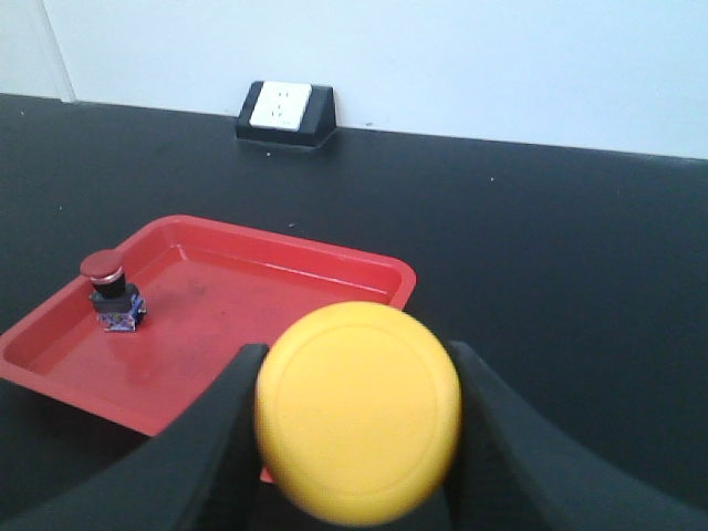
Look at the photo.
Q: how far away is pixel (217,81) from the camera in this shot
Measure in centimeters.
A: 97.8 centimeters, roughly.
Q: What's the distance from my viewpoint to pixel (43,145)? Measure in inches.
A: That's 37.1 inches.
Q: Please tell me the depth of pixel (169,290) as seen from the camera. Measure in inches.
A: Looks like 23.4 inches.
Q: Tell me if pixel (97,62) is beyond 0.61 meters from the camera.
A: Yes.
